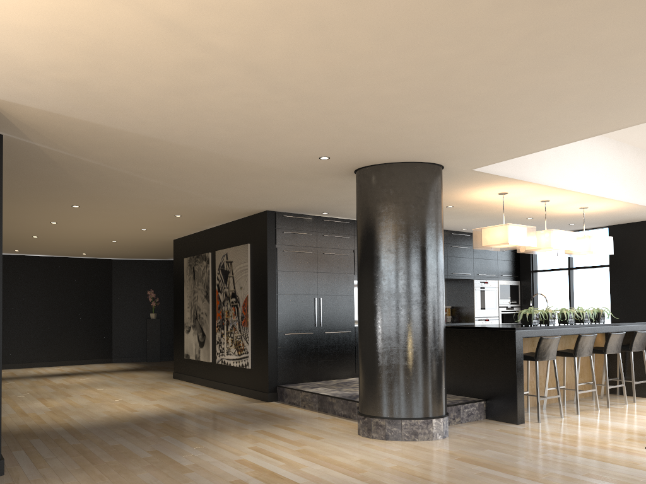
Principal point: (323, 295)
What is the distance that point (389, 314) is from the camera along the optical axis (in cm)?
548

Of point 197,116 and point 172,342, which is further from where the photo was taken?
point 172,342

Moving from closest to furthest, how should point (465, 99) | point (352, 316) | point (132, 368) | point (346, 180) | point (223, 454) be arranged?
point (465, 99) < point (223, 454) < point (346, 180) < point (352, 316) < point (132, 368)

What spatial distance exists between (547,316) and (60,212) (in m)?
6.81

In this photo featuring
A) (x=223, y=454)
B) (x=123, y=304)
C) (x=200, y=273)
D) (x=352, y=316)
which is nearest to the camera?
(x=223, y=454)

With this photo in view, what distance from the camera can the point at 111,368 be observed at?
13.1m

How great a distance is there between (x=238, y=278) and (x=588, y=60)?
616 centimetres

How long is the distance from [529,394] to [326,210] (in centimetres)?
372

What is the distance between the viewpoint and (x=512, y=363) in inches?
243

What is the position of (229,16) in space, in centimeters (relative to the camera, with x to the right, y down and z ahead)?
(-46, -138, 276)

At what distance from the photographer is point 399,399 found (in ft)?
17.8

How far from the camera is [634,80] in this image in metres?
3.60

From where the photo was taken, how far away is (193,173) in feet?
19.2

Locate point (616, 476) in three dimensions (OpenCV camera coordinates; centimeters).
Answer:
(220, 137, 419)

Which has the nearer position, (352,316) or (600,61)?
(600,61)

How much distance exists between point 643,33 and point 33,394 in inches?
361

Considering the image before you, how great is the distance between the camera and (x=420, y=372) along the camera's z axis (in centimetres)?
544

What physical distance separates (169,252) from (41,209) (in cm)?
556

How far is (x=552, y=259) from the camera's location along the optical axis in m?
10.8

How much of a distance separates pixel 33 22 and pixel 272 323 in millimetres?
5511

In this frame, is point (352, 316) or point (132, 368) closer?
point (352, 316)

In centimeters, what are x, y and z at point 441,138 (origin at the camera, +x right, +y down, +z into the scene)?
(101, -134, 477)

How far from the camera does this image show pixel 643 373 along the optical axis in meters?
7.87
